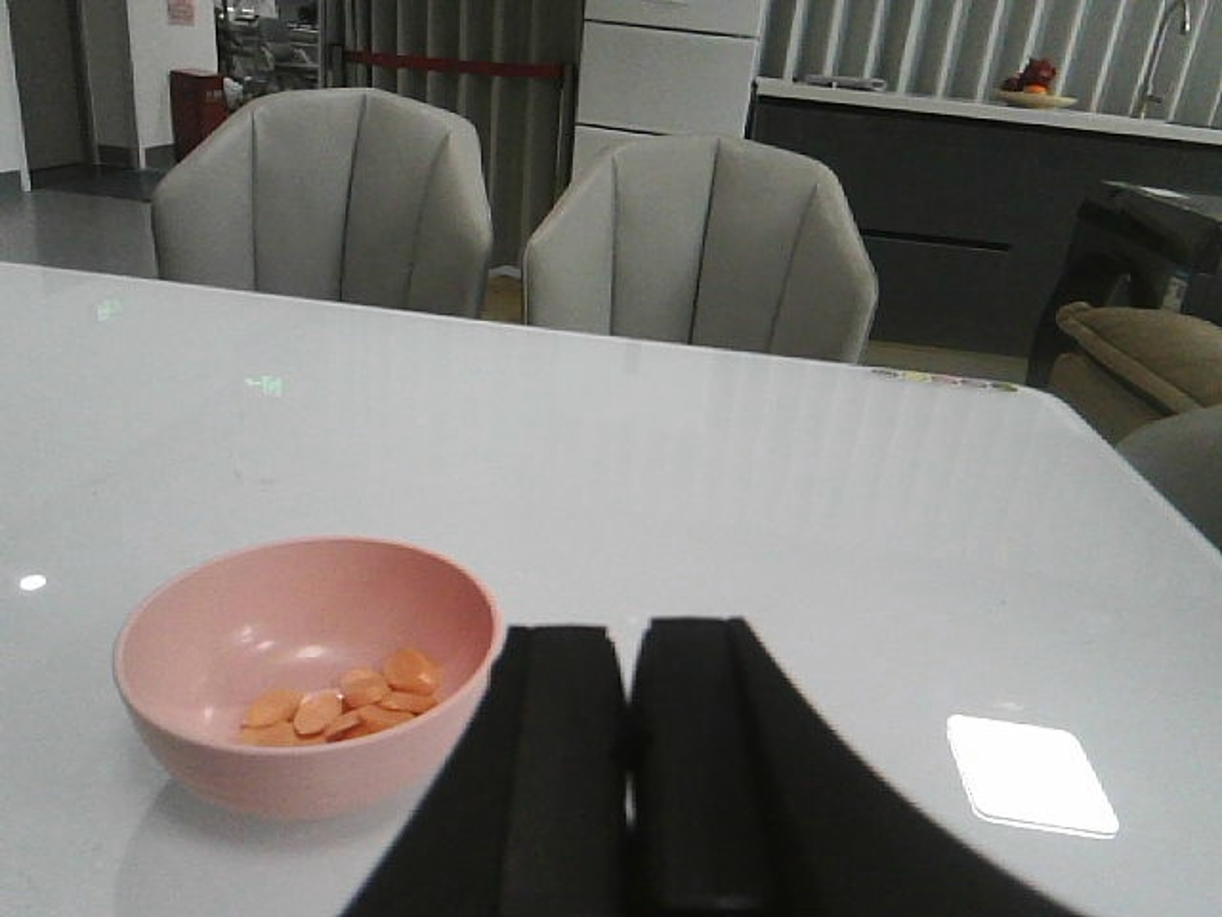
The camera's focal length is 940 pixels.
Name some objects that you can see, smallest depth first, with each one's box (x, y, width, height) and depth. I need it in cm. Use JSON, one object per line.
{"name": "orange carrot slice", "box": [355, 705, 59, 27], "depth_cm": 36.7}
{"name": "orange carrot slice", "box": [239, 720, 59, 27], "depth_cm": 36.8}
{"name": "orange carrot slice", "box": [323, 711, 40, 30], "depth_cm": 37.1}
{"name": "pink bowl", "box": [113, 537, 391, 283], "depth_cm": 37.5}
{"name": "orange carrot slice", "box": [292, 690, 52, 46], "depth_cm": 38.1}
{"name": "orange carrot slice", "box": [378, 692, 59, 22], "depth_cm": 38.2}
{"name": "orange carrot slice", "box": [242, 688, 60, 40], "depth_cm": 38.3}
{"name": "orange carrot slice", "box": [340, 669, 50, 40], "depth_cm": 39.0}
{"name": "white square", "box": [947, 714, 172, 125], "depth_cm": 40.0}
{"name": "orange carrot slice", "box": [382, 648, 57, 45], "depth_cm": 40.0}
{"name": "beige upholstered chair", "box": [1117, 405, 105, 143], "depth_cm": 72.9}
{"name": "beige upholstered chair", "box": [523, 136, 353, 225], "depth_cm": 133.6}
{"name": "brown cushion", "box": [1058, 302, 164, 111], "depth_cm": 135.8}
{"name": "beige upholstered chair", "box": [153, 90, 340, 227], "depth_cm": 138.0}
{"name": "beige upholstered chair", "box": [1046, 302, 176, 141], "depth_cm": 142.5}

